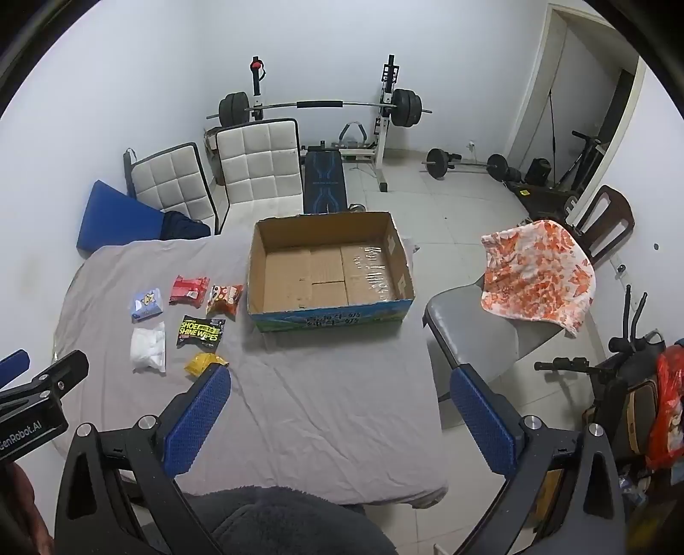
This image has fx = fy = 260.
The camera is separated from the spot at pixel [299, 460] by 0.44 meters.
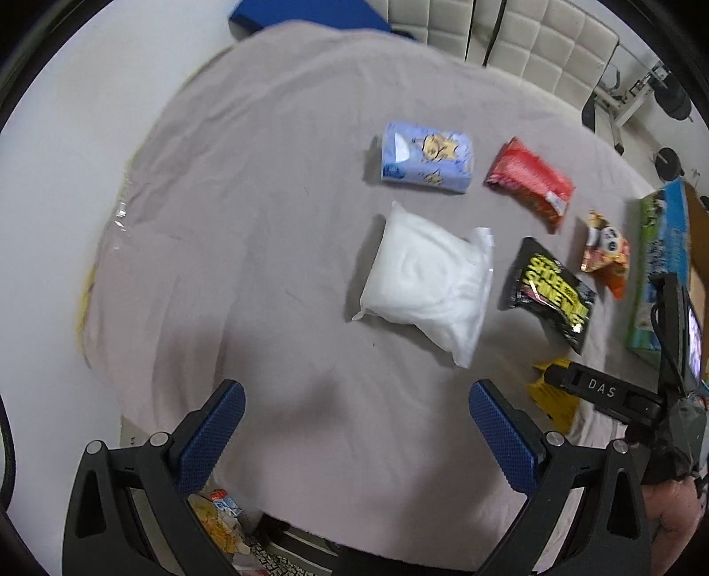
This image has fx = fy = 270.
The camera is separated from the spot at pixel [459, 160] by 0.24 meters.
